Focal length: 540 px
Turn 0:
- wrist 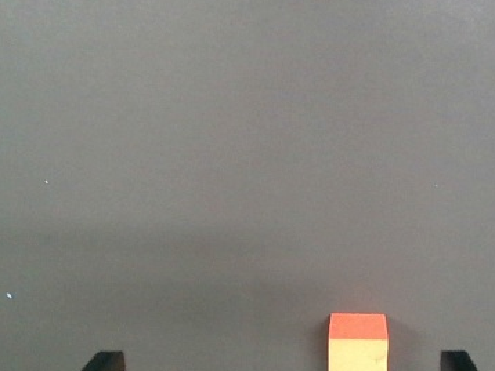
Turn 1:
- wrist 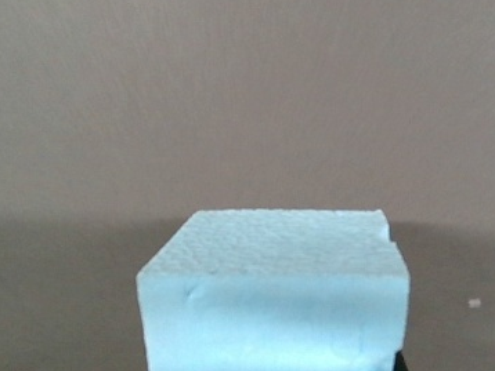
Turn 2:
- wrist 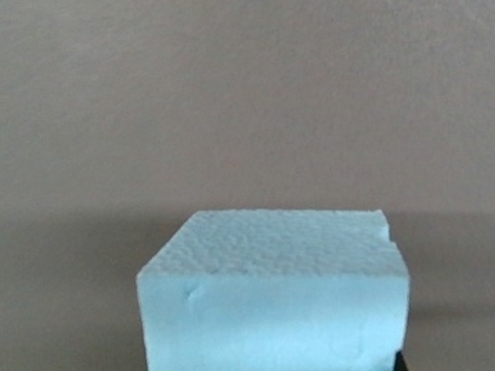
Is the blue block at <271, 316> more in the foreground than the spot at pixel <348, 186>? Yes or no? yes
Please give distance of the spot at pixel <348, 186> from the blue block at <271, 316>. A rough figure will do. 5 in
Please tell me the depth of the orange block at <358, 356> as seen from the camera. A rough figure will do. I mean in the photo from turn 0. 21 in
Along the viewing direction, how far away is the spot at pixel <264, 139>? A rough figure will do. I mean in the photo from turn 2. 9 in
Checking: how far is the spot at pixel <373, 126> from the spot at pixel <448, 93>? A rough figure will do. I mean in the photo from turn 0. 3 in
